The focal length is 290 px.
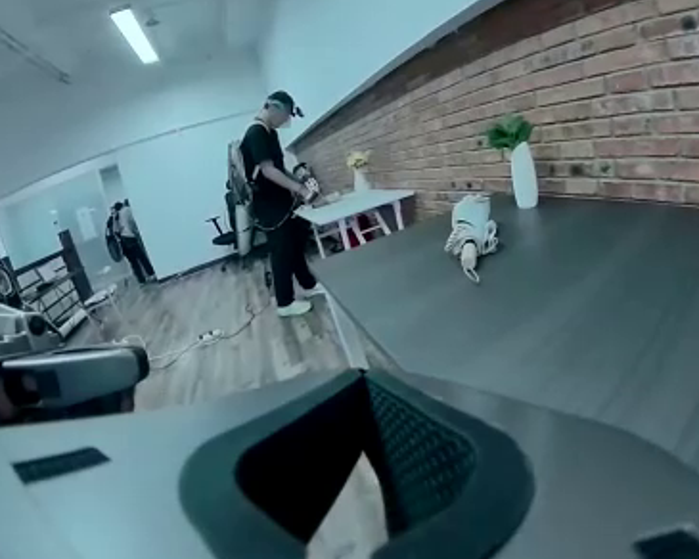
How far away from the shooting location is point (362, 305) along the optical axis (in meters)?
0.583

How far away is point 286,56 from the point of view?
2.430 meters

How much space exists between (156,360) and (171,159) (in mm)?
3011

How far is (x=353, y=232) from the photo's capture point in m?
1.656

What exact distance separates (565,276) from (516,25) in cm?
85.3

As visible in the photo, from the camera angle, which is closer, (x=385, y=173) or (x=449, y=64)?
(x=449, y=64)

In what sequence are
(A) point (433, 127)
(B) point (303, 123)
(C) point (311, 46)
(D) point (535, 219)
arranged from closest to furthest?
(D) point (535, 219), (A) point (433, 127), (C) point (311, 46), (B) point (303, 123)

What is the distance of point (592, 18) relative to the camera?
0.423 meters

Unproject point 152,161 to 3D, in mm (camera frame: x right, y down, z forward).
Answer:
(-2912, -1605, 3548)

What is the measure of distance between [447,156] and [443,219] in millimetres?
493

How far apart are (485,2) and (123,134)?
4766 millimetres

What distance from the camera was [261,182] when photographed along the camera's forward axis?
6.128 feet

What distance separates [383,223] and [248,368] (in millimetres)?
1240

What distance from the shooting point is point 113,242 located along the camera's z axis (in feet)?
12.449

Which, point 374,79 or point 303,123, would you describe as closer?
point 374,79

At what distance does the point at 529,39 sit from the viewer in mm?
621

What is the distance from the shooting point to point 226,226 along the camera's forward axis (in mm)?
4154

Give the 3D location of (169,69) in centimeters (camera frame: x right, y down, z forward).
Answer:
(-273.7, -295.7, 319.5)

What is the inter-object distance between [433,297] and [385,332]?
0.393ft

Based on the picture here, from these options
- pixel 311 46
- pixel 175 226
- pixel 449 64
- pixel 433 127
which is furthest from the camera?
pixel 175 226

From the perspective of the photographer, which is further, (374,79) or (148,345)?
(148,345)

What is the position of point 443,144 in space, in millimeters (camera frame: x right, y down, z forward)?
(448, -635, 1230)

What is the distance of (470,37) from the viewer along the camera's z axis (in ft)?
2.639
